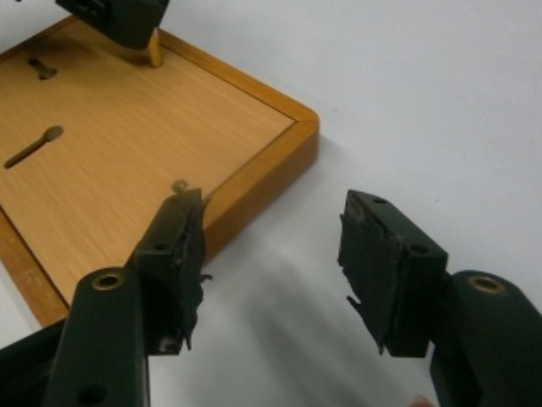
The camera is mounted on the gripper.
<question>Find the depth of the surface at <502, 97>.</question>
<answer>Approximately 172 millimeters.</answer>
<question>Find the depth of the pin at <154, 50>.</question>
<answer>Approximately 162 millimeters.</answer>
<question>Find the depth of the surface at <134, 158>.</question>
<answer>Approximately 138 millimeters.</answer>
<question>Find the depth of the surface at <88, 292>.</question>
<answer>Approximately 61 millimeters.</answer>
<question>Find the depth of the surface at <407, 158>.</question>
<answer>Approximately 155 millimeters.</answer>
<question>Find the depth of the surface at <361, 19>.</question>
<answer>Approximately 214 millimeters.</answer>
